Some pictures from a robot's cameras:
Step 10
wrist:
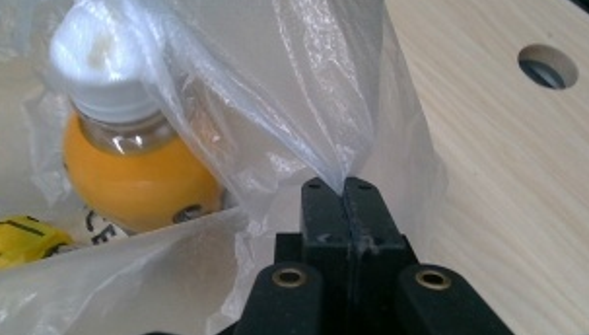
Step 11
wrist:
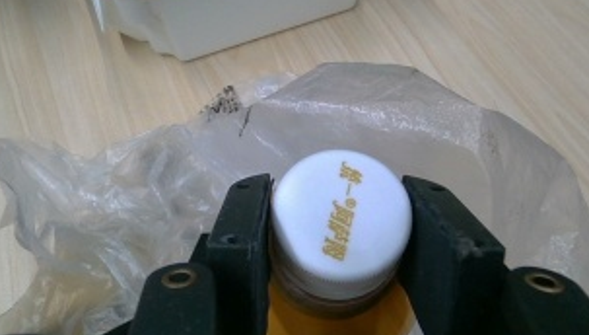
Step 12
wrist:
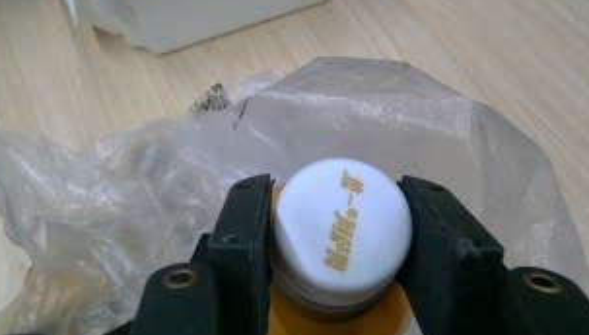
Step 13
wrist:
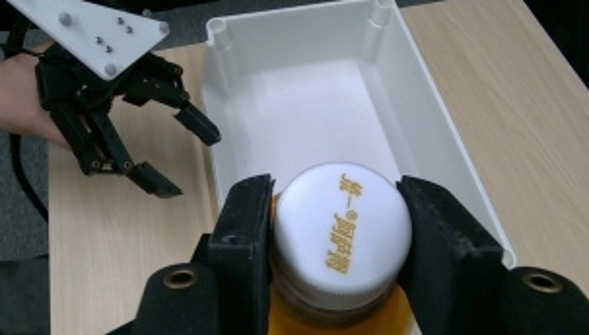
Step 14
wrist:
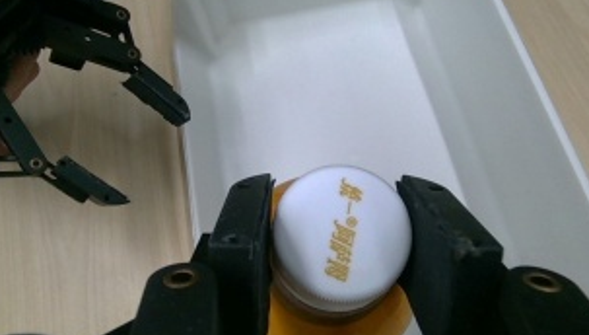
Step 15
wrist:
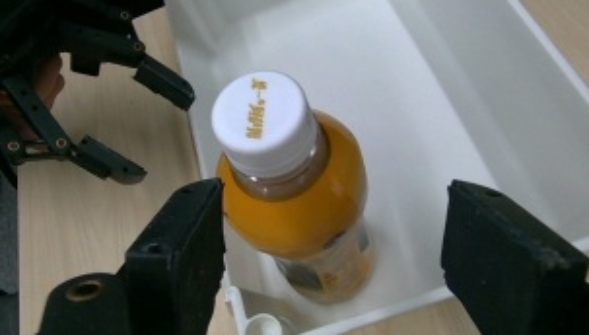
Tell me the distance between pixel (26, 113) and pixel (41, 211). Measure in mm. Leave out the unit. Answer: 131
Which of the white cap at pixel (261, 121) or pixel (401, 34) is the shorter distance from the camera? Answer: white cap at pixel (261, 121)
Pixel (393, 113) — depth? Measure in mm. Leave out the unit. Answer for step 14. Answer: 321
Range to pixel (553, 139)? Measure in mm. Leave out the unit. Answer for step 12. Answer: 303
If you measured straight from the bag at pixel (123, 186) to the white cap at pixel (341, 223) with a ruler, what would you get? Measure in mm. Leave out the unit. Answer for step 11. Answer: 165
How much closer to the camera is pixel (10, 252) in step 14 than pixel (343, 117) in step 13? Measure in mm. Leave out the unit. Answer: 177
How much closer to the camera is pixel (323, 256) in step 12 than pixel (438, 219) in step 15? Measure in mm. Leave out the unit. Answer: 188
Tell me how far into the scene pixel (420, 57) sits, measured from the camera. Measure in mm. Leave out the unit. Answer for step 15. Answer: 330
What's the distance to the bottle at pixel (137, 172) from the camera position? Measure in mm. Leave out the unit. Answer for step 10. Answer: 131
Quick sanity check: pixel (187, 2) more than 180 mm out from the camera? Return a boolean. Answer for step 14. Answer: true
